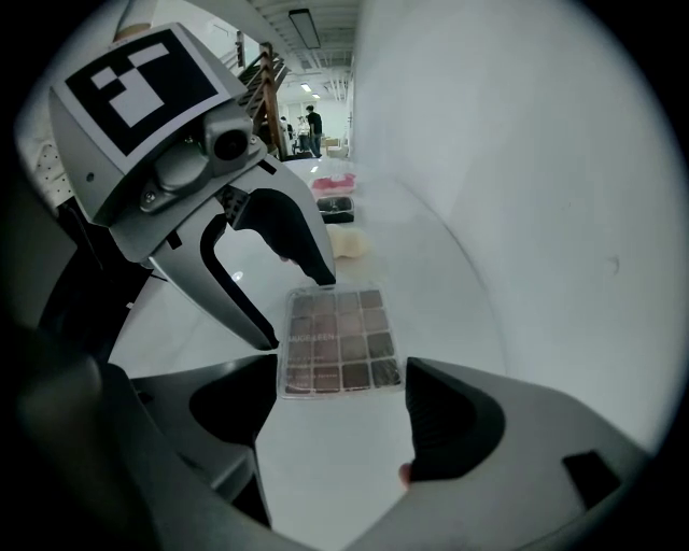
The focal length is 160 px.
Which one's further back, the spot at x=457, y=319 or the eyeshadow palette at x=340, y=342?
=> spot at x=457, y=319
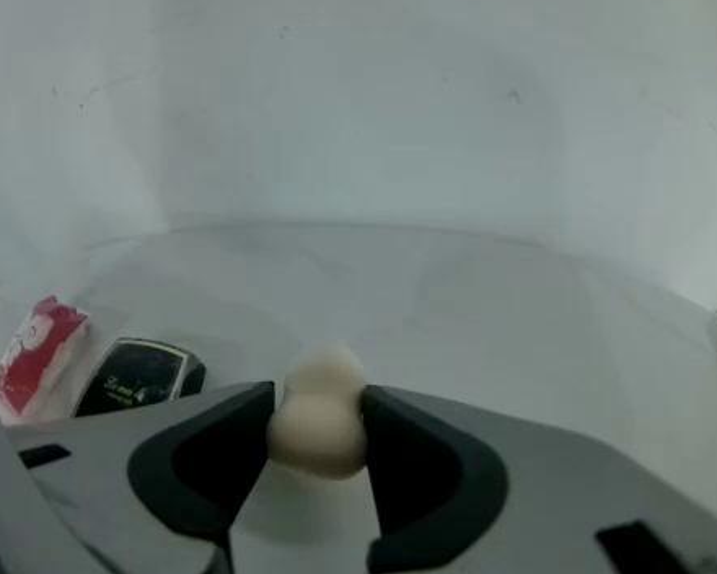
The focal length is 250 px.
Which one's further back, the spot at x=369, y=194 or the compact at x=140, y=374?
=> spot at x=369, y=194
